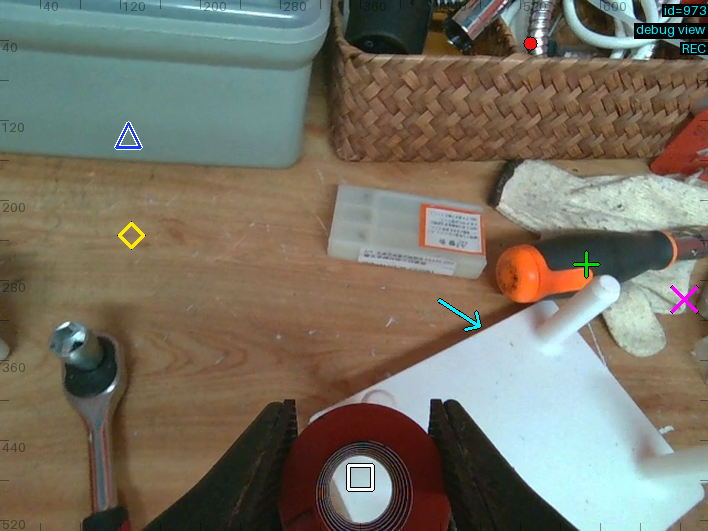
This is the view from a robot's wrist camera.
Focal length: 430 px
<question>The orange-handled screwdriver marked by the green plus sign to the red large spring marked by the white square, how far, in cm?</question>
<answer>around 16.7 cm</answer>
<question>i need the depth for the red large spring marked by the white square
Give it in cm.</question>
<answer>around 19.4 cm</answer>
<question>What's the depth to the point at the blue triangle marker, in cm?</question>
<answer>around 26.3 cm</answer>
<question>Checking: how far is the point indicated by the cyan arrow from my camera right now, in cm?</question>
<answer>around 25.8 cm</answer>
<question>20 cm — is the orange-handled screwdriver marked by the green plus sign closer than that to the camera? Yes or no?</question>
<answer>no</answer>
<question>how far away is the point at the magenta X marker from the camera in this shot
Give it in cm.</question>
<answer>around 27.3 cm</answer>
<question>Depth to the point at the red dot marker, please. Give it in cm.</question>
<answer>around 27.4 cm</answer>
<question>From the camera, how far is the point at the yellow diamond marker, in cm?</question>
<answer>around 26.3 cm</answer>
